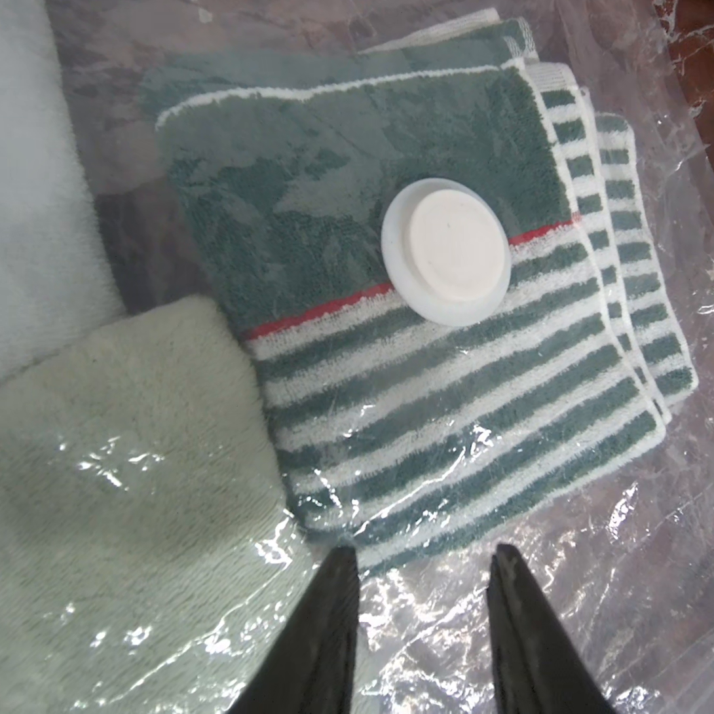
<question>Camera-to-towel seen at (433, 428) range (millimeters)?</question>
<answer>About 159 mm from the camera.</answer>
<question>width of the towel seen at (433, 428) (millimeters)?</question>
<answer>My estimate is 136 mm.</answer>
